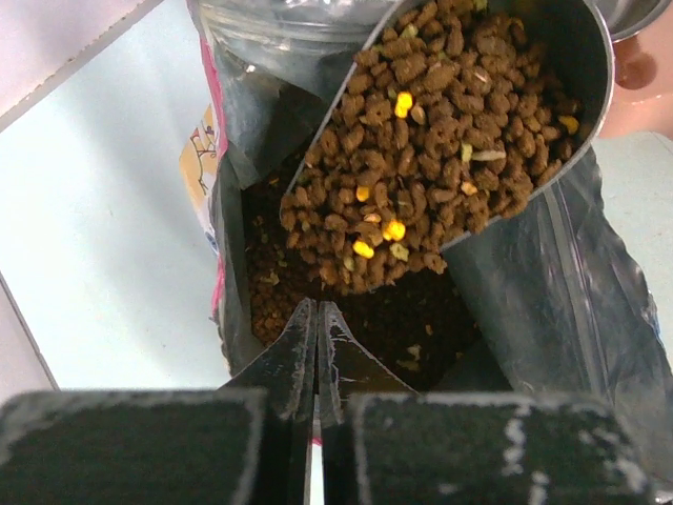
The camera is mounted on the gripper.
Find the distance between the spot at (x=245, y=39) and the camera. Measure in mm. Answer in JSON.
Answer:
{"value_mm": 175}
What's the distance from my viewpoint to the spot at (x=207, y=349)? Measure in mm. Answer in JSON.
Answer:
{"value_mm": 486}
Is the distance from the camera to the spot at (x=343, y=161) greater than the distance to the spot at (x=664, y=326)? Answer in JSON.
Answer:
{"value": false}
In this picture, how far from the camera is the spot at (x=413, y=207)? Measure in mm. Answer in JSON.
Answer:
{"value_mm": 163}
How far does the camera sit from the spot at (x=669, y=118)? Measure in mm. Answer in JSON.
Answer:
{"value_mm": 401}
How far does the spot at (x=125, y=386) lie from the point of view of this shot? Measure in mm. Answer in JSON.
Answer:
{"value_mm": 500}
